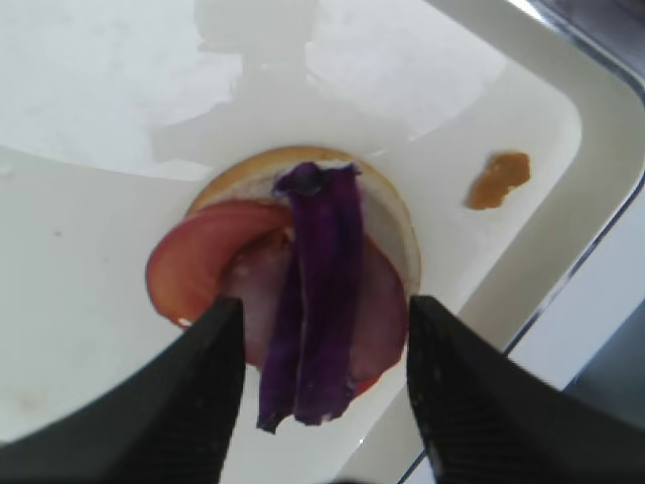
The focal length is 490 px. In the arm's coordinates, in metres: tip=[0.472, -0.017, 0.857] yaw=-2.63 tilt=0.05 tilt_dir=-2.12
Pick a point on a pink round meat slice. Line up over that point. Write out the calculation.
Pink round meat slice: pixel (379, 314)
Going straight down, the gripper lands at: (323, 291)
Error right in the image ≈ 0.018 m
Error up in the image ≈ -0.016 m
Image right, in the arm's axes = (cos(yaw), sin(yaw)) = (cos(-2.63), sin(-2.63)) = (-0.872, -0.490)
Image up, in the arm's axes = (-sin(yaw), cos(yaw)) = (0.490, -0.872)
Move = error right × image right + error up × image up = 0.018 × (-0.872, -0.490) + (-0.016) × (0.490, -0.872) = (-0.024, 0.005) m
Goal = tip + move = (0.472, -0.017) + (-0.024, 0.005) = (0.448, -0.012) m
Distance to move = √((-0.024)² + 0.005²) = 0.025 m
Lined up already (within 0.02 m)? 0.025 ≥ 0.02, so no
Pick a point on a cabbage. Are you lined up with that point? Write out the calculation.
Cabbage: pixel (317, 301)
Going straight down, the gripper lands at: (323, 291)
Error right in the image ≈ -0.002 m
Error up in the image ≈ -0.003 m
Image right, in the arm's axes = (cos(yaw), sin(yaw)) = (cos(-2.63), sin(-2.63)) = (-0.872, -0.490)
Image up, in the arm's axes = (-sin(yaw), cos(yaw)) = (0.490, -0.872)
Move = error right × image right + error up × image up = -0.002 × (-0.872, -0.490) + (-0.003) × (0.490, -0.872) = (0.000, 0.004) m
Goal = tip + move = (0.472, -0.017) + (0.000, 0.004) = (0.472, -0.013) m
Distance to move = √(0.000² + 0.004²) = 0.004 m
Lined up (within 0.02 m)? 0.004 < 0.02, so yes
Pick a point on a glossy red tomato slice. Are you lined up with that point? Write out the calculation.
Glossy red tomato slice: pixel (197, 267)
Going straight down, the gripper lands at: (323, 291)
Error right in the image ≈ -0.040 m
Error up in the image ≈ -0.003 m
Image right, in the arm's axes = (cos(yaw), sin(yaw)) = (cos(-2.63), sin(-2.63)) = (-0.872, -0.490)
Image up, in the arm's axes = (-sin(yaw), cos(yaw)) = (0.490, -0.872)
Move = error right × image right + error up × image up = -0.040 × (-0.872, -0.490) + (-0.003) × (0.490, -0.872) = (0.033, 0.022) m
Goal = tip + move = (0.472, -0.017) + (0.033, 0.022) = (0.505, 0.005) m
Distance to move = √(0.033² + 0.022²) = 0.040 m
Lined up (within 0.02 m)? 0.040 ≥ 0.02, so no
